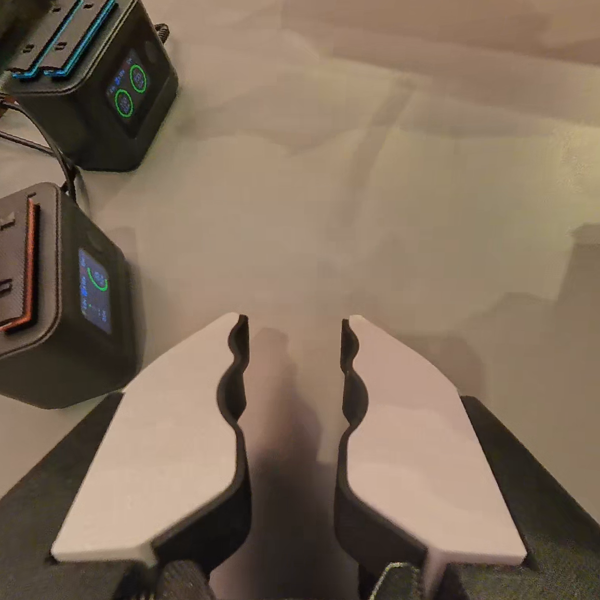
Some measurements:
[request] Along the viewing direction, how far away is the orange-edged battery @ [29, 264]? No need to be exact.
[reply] The orange-edged battery @ [29, 264] sits about 15cm away.
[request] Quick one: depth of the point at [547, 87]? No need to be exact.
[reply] I'd say 21cm.
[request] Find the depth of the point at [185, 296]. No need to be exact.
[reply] 19cm from the camera.
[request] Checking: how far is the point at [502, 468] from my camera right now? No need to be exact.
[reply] Looks like 7cm.
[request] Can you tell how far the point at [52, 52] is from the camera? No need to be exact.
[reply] Roughly 21cm.
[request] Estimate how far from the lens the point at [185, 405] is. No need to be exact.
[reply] About 9cm.
